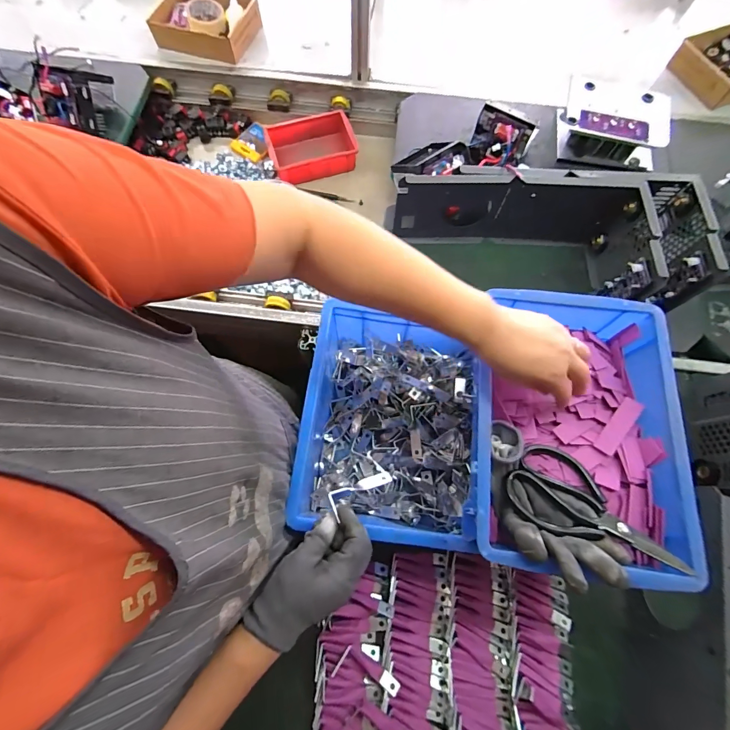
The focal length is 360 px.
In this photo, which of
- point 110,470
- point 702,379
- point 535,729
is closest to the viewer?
point 110,470

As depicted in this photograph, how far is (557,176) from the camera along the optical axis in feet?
1.86

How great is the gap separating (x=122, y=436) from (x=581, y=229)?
806 mm

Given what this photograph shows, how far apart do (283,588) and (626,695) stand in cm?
47.7

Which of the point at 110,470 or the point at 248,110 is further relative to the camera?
the point at 248,110

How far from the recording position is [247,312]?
0.65 m

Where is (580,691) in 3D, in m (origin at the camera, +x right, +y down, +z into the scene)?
(0.285, 0.433, 0.485)

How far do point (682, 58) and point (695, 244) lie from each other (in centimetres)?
62.7

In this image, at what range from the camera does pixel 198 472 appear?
0.25 metres

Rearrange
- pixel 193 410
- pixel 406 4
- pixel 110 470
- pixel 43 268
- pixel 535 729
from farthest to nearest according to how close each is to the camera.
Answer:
pixel 406 4, pixel 535 729, pixel 193 410, pixel 110 470, pixel 43 268

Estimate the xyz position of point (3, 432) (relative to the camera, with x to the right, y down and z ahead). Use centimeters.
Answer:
(-15.8, 3.0, 15.7)

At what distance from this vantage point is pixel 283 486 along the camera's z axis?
1.349ft

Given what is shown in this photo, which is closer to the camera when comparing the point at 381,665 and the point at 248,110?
the point at 381,665

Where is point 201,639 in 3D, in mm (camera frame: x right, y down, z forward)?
(-116, 195, 257)

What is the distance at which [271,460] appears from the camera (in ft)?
1.27

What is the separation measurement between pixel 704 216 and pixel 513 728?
772mm

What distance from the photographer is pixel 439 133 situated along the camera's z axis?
0.81 meters

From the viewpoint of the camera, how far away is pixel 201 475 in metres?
0.25

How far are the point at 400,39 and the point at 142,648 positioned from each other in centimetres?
133.6

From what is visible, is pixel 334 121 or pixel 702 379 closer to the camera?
pixel 702 379

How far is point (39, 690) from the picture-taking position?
16.6cm

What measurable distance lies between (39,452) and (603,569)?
414 mm

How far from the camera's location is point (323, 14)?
3.750 ft
